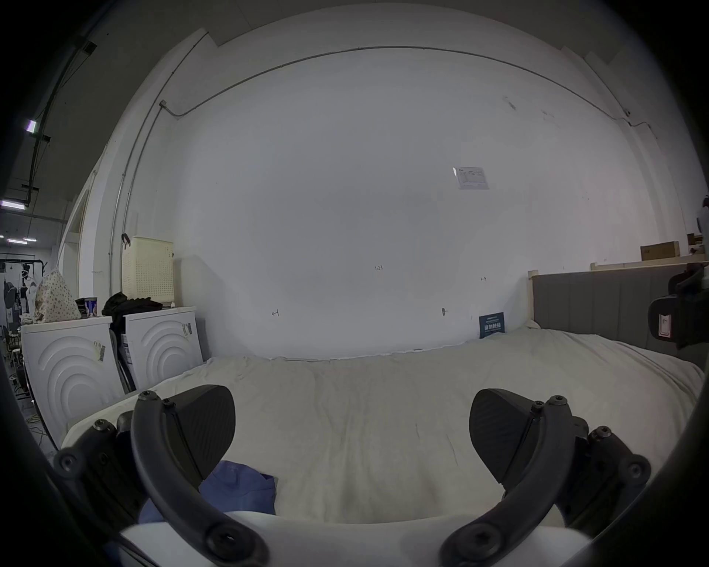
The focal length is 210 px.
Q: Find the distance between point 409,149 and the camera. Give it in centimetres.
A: Approximately 113.1 centimetres.
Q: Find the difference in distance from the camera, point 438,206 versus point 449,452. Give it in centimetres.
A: Approximately 80.8 centimetres.
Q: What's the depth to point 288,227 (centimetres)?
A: Approximately 120.6 centimetres.
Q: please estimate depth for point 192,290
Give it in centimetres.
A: Approximately 129.6 centimetres.
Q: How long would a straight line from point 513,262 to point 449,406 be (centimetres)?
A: Approximately 104.3 centimetres.
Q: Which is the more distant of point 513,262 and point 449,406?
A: Point 513,262.
